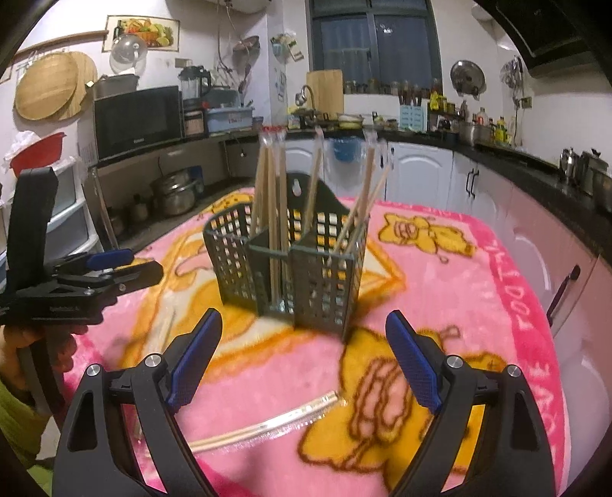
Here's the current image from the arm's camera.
Prompt: Can you tell me whether the spot at pixel (192,252) or the spot at pixel (352,94) is closer to the camera?
Response: spot at pixel (192,252)

Prompt: What's the range from the camera to the spot at pixel (235,319) (mm)? Number only.
Response: 279

Prompt: What's the depth of the spot at pixel (139,206) in this frame (mm)? Number only.
Response: 960

Prompt: Camera-to-spot at pixel (239,414) range (mm)? Number only.
Response: 171

Prompt: I'm checking: the spot at pixel (392,66) further than 3000 millimeters from the camera? (Y/N)
Response: N

Prompt: How far is it from the spot at pixel (392,66) over to the spot at pixel (312,381) (mm)? Number only.
Response: 2191

